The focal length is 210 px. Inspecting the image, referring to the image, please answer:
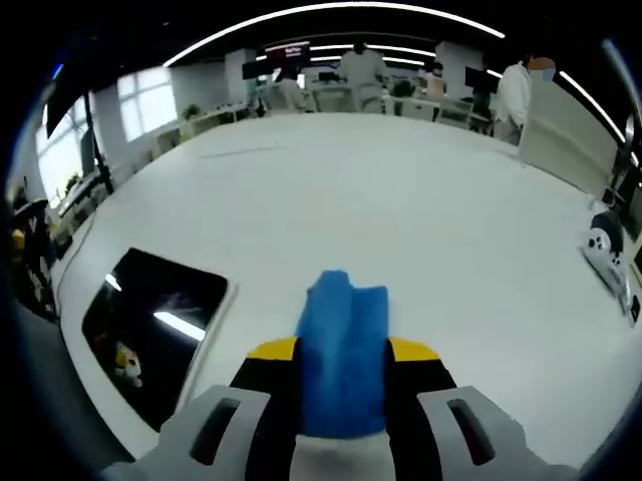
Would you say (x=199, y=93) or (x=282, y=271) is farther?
(x=199, y=93)

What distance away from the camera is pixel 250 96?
3.397 meters

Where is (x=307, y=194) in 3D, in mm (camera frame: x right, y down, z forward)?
(-34, -69, 280)

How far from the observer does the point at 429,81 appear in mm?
2629

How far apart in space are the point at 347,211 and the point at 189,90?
244.17 inches

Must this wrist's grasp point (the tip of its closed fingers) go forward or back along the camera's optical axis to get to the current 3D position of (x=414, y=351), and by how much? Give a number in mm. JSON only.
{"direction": "back", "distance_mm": 40}

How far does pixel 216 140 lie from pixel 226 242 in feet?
2.263

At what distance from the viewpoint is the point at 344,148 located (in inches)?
17.08

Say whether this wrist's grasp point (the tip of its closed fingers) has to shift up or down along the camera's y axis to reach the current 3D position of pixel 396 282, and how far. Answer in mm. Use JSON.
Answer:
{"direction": "up", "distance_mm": 25}

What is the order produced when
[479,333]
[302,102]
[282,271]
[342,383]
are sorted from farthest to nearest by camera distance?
[302,102] > [282,271] > [479,333] > [342,383]

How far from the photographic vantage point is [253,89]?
3.018 metres

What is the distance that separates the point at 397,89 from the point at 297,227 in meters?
3.226

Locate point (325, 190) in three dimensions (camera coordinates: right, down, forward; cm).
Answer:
(-1.0, -7.6, 28.7)

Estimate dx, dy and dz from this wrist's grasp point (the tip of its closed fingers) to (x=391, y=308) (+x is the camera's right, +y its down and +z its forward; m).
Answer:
(0.034, -0.008, 0.025)

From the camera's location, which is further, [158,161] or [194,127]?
[194,127]

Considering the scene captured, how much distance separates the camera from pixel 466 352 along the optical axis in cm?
11.8

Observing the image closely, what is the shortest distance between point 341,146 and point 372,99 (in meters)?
2.016

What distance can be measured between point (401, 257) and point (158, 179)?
63.1cm

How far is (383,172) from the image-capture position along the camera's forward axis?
13.08 inches

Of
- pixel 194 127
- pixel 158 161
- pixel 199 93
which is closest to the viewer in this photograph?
pixel 158 161

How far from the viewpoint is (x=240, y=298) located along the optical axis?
162 millimetres

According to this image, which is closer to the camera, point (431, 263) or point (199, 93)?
point (431, 263)

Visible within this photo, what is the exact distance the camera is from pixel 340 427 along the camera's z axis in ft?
0.237

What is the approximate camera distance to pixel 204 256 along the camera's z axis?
0.199 meters

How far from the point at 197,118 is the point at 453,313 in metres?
4.487

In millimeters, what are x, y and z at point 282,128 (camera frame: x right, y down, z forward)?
(-179, -419, 661)

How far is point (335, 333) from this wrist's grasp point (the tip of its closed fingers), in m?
0.028
